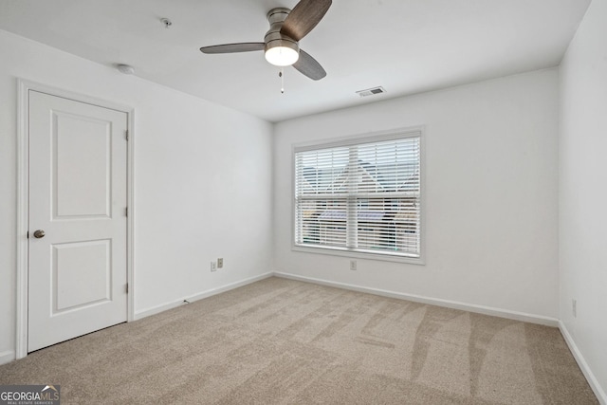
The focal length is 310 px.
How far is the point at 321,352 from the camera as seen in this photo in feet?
7.98

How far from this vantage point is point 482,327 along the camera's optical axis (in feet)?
9.46

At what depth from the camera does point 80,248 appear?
2.73 meters

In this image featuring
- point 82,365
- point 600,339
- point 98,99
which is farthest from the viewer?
point 98,99

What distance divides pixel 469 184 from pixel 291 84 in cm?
222

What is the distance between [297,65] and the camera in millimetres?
2268

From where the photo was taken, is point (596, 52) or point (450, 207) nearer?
point (596, 52)

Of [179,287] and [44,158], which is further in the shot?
[179,287]

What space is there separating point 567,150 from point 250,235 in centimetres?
371

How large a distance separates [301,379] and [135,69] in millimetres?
3092

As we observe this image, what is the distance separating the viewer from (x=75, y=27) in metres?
2.25

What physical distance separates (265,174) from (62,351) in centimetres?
315

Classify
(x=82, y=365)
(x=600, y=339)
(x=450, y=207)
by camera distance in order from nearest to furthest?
(x=600, y=339) < (x=82, y=365) < (x=450, y=207)

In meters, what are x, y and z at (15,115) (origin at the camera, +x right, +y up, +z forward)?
(-2.21, 0.67, 2.35)

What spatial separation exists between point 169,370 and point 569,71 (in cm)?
391

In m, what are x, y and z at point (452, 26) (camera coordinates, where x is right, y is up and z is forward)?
(1.09, 1.29, 2.23)

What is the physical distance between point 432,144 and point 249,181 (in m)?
2.51

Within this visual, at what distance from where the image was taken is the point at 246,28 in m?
2.26

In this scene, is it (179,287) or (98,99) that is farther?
(179,287)

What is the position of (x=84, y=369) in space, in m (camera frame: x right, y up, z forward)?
(-1.57, -1.20, 2.19)

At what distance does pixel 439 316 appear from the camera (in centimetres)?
317

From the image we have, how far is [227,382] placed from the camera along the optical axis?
2.03 meters

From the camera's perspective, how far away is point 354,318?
123 inches
